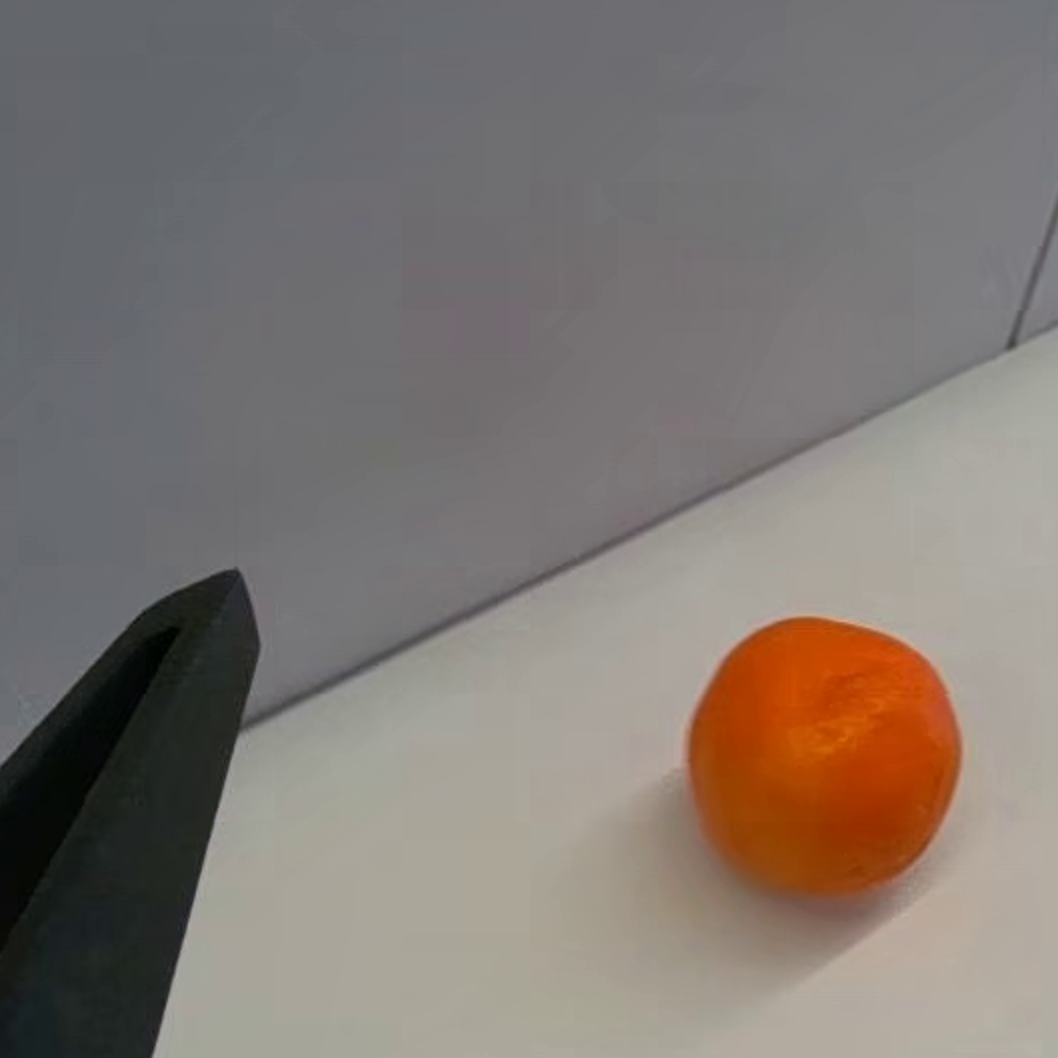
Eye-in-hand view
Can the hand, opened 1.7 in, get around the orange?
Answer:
nope
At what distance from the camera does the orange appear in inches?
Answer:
13.1 in
